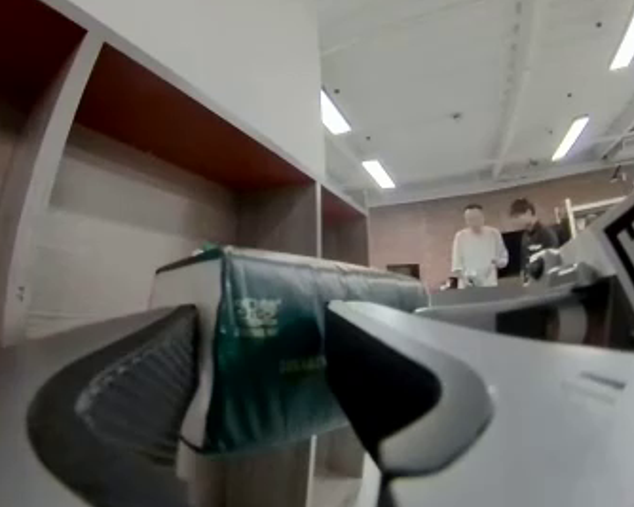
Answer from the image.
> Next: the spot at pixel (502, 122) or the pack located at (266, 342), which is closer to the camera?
The pack located at (266, 342).
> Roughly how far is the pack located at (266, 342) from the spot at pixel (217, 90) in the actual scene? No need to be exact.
16 inches.
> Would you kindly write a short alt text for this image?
Gripper holding a green package beside shelves
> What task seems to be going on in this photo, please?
The gripper seems to be holding a green package near some shelves, perhaps to place it there or take it away.
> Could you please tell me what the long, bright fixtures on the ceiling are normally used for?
They are normally used to light up the room.
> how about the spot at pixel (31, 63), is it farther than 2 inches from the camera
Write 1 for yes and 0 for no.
1
